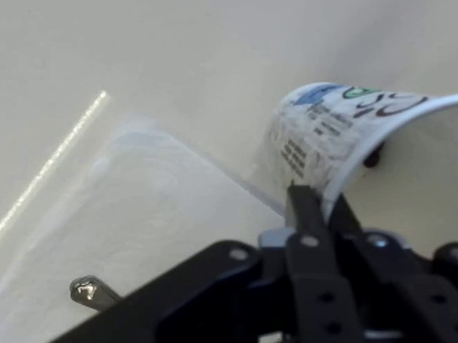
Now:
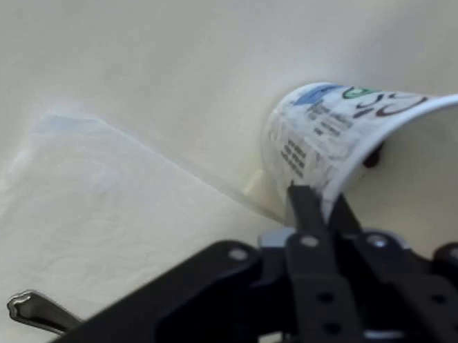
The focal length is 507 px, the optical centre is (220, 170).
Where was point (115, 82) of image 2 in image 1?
[186, 105]
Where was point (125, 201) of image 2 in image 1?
[181, 206]
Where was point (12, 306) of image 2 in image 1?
[73, 288]
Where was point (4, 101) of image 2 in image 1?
[91, 115]
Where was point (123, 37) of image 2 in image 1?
[198, 69]
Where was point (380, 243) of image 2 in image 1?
on the gripper
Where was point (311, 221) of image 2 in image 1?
on the gripper
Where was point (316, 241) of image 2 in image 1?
on the gripper
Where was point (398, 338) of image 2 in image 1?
on the gripper
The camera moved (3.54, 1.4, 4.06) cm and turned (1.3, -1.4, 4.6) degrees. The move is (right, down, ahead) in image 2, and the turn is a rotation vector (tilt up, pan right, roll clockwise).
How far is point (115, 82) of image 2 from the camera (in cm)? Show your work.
Same point in image 1: (186, 105)
Lens distortion: small
With the camera's turn undone = (186, 105) rotated by (-1.3, 1.4, -4.6) degrees = (194, 119)
Shift in x = 194 - 115 = 79 px
Pixels from centre = 194 - 220 = -26 px
Depth = (focal length * move right - pixels from centre * move ahead) / shift = (507 * 3.54 - (-26) * 4.06) / 79 = (1794.78 - (-105.56)) / 79 = 1900.34 / 79 = 24.1 cm
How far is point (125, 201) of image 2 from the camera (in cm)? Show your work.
Same point in image 1: (181, 206)
Lens distortion: small
With the camera's turn undone = (181, 206) rotated by (-1.3, 1.4, -4.6) degrees = (197, 220)
Shift in x = 197 - 125 = 72 px
Pixels from centre = 197 - 220 = -23 px
Depth = (focal length * move right - pixels from centre * move ahead) / shift = (507 * 3.54 - (-23) * 4.06) / 72 = (1794.78 - (-93.38)) / 72 = 1888.16 / 72 = 26.2 cm
